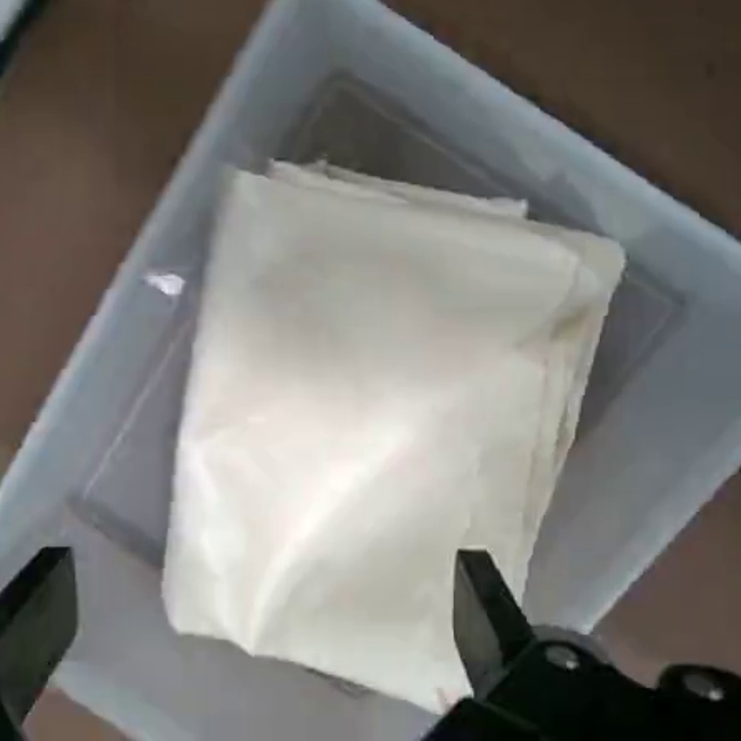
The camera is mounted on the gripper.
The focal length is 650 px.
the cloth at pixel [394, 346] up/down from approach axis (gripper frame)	Up 4 centimeters
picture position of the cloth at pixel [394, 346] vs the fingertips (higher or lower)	Higher
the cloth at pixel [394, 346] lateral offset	Right 5 centimeters
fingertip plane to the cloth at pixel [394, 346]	13 centimeters
